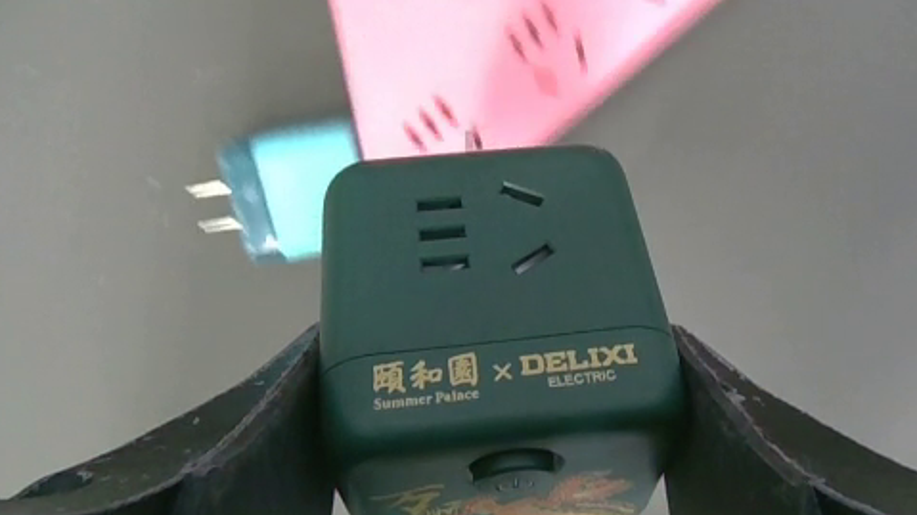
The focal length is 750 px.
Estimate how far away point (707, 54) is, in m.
0.260
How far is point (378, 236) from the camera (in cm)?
12.8
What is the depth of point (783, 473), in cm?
7.9
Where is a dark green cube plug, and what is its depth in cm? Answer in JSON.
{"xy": [502, 387], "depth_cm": 11.3}
